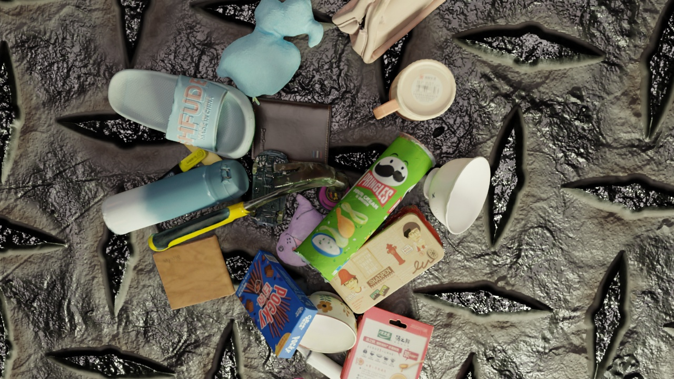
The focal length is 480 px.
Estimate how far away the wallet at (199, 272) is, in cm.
78.4
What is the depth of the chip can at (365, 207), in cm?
70.1
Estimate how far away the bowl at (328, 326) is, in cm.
75.0
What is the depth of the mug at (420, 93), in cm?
68.5
